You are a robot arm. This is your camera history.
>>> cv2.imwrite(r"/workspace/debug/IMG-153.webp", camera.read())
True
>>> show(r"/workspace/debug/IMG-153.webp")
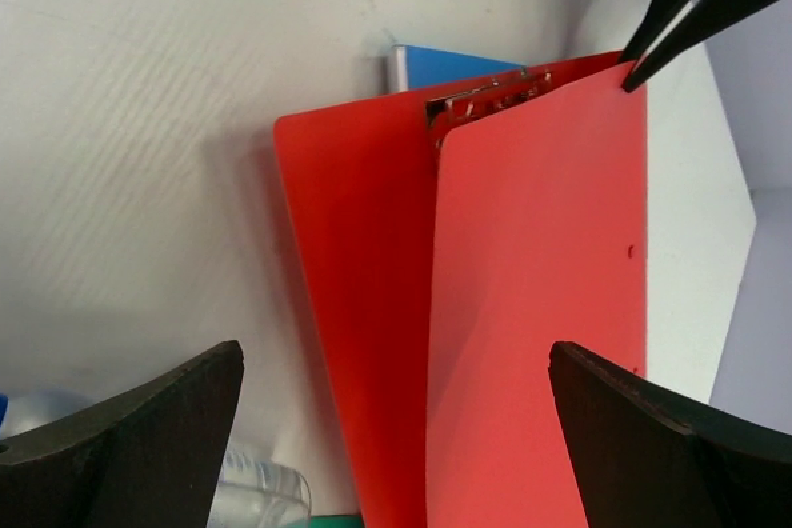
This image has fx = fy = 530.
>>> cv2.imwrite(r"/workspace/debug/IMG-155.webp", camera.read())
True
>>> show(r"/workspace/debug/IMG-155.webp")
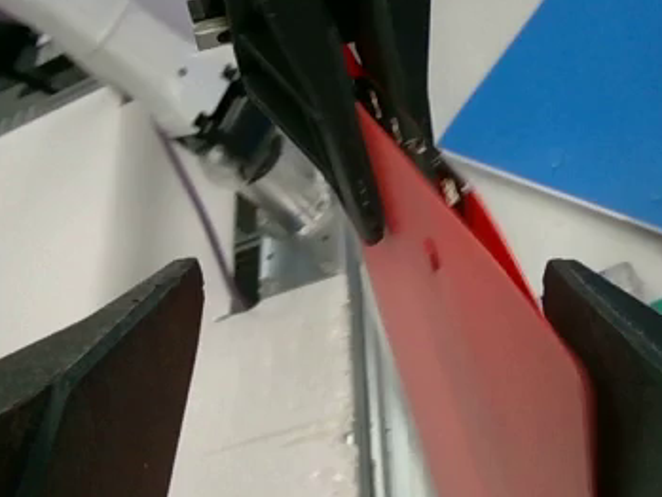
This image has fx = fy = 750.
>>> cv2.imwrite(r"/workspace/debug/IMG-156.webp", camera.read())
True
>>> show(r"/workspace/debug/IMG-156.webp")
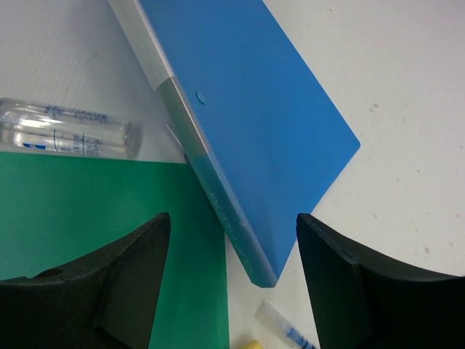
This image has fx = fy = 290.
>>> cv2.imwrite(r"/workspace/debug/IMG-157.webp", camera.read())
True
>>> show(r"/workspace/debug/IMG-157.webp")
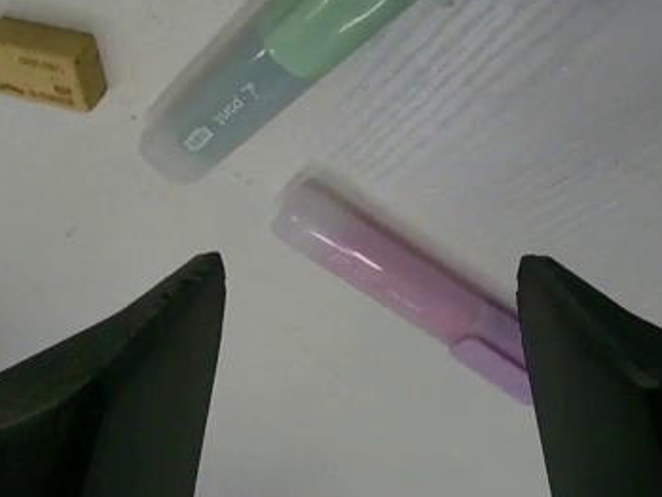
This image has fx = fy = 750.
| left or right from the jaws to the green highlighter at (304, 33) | left |
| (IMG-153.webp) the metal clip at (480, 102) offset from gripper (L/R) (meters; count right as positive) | 0.034 |
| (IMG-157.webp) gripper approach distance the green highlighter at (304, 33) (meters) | 0.056 |
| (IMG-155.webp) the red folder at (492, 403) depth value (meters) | 0.179 |
